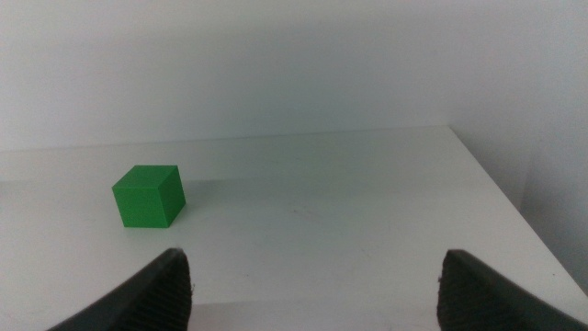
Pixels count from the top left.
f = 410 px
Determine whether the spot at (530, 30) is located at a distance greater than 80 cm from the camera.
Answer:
No.
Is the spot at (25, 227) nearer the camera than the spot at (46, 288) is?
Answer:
No.
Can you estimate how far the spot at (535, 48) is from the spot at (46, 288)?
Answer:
67.8 cm.
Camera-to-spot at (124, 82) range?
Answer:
63.0 cm.
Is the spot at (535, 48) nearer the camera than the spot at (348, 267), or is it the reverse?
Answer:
The spot at (348, 267).
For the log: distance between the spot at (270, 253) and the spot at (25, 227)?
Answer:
28.8 cm.
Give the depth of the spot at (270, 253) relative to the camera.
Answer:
40.9 cm.
